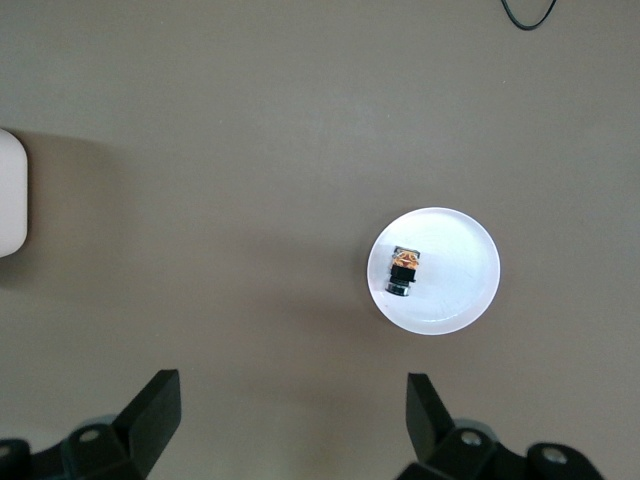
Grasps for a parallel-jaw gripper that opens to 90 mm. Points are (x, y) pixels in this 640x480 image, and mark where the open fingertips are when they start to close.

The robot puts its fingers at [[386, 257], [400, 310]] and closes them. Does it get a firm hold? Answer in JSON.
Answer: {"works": false, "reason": "slips"}

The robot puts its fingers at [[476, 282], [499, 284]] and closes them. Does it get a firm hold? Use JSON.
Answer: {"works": true}

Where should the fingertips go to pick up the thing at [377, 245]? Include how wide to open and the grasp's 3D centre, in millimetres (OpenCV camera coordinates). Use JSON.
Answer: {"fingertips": [[362, 267], [420, 271]], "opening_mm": 83, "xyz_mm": [100, 41, 563]}

